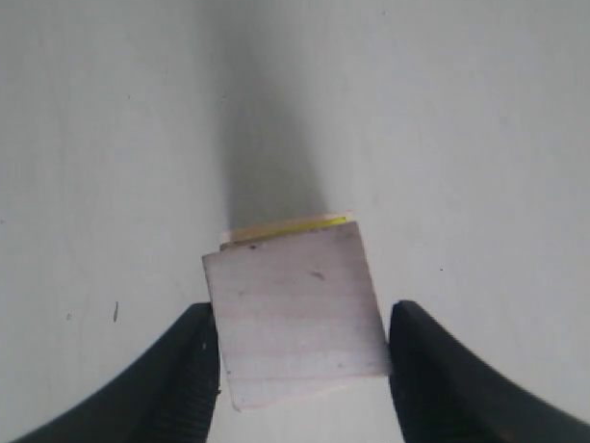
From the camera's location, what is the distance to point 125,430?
0.068 meters

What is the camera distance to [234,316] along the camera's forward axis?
0.124 m

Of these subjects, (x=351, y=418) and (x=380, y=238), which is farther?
(x=380, y=238)

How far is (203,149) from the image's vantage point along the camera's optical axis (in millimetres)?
375

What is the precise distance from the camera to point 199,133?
0.377 metres

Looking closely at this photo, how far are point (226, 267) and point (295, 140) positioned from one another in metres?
0.266

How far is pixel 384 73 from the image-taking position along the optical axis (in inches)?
15.48

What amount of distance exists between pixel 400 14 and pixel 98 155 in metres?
0.277

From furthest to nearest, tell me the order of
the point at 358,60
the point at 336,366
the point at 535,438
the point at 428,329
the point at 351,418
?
the point at 358,60 → the point at 351,418 → the point at 336,366 → the point at 428,329 → the point at 535,438

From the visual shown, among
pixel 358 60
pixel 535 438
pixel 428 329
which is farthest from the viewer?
pixel 358 60

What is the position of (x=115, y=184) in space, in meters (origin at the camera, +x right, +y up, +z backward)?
(-0.138, 0.029, -0.368)

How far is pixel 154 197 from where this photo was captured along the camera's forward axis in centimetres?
36.7

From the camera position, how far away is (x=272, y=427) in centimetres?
33.7

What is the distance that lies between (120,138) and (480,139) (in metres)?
0.289

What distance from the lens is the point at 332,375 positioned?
0.121m

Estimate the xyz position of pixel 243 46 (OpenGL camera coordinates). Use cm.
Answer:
(-4.3, 14.6, -39.3)

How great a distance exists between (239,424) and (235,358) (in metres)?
0.241

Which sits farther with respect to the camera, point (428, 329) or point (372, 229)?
point (372, 229)

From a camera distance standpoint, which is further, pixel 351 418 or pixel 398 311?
pixel 351 418

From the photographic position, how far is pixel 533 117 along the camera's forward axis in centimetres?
39.2

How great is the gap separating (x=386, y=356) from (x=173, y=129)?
0.993ft

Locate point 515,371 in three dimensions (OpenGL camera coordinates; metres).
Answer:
(0.160, -0.109, -0.351)

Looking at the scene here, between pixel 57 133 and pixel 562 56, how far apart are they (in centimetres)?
42.3
